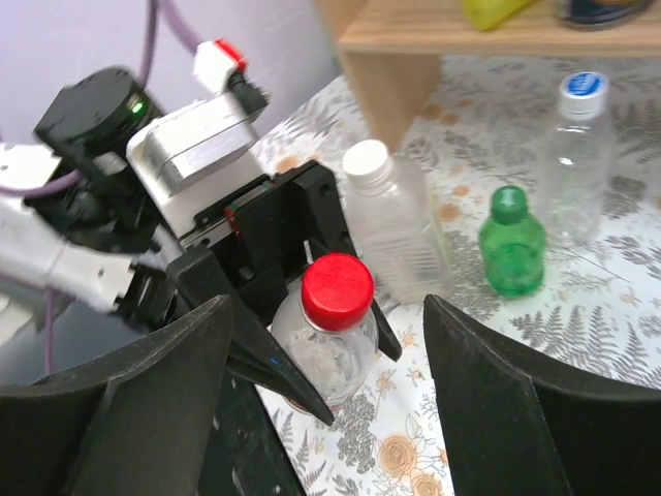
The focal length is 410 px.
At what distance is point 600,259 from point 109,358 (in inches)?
19.59

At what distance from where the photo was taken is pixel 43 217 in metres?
0.296

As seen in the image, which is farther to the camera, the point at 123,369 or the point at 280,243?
the point at 280,243

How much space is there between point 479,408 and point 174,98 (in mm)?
761

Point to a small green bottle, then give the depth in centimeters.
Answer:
(513, 242), 37.1 centimeters

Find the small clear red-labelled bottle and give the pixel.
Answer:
(328, 357)

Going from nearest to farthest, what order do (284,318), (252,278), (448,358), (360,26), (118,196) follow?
(448,358) → (284,318) → (252,278) → (118,196) → (360,26)

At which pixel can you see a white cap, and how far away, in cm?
[367,162], 34.0 cm

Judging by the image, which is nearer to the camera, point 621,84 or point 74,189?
point 74,189

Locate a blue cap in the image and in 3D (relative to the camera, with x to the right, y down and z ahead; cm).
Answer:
[584, 85], at (19.7, -13.0, 31.1)

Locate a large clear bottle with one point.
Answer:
(398,234)

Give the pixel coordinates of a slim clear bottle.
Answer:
(576,165)

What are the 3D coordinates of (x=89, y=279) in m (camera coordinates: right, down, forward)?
(-0.288, 0.032, 0.479)

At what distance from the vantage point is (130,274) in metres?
0.515

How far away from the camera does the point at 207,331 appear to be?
119mm

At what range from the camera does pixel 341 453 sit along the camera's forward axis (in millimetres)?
454

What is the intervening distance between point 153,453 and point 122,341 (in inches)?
27.12

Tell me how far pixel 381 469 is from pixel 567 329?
24.7 centimetres

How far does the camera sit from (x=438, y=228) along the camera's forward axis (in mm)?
415

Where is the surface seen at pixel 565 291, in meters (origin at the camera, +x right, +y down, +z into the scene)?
(0.258, 0.043, 0.443)

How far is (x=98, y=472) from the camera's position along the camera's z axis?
6.7cm

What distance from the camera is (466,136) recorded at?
0.607 meters

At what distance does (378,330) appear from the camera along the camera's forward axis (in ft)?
0.816
